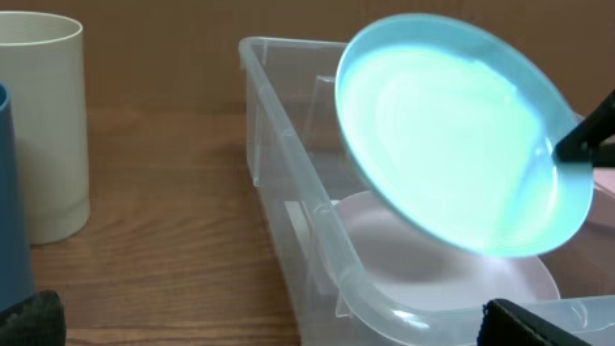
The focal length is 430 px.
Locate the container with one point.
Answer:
(307, 240)

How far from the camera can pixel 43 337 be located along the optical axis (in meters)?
0.08

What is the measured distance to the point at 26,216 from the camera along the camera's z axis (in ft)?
1.03

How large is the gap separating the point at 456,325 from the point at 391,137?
151 mm

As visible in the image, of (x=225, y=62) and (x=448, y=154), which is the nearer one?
(x=448, y=154)

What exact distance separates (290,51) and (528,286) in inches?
12.08

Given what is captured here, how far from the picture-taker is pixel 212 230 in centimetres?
38.1

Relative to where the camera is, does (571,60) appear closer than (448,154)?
No

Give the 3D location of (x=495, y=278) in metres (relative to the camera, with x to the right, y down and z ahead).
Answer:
(0.150, 0.085, 0.352)

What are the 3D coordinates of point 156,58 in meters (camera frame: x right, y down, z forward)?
(-0.203, -0.154, 0.551)

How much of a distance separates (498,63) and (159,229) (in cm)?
31.7

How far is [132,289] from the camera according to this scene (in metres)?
0.31

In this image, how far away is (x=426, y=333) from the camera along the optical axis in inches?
6.15

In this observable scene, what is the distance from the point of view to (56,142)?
295 millimetres

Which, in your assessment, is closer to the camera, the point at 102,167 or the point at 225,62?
the point at 102,167

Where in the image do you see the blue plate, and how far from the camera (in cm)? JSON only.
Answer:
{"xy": [451, 137], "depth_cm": 30.7}

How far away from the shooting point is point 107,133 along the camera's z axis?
505 mm

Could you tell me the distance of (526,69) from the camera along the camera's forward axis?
0.35 metres

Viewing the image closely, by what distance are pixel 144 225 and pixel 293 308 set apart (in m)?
0.16
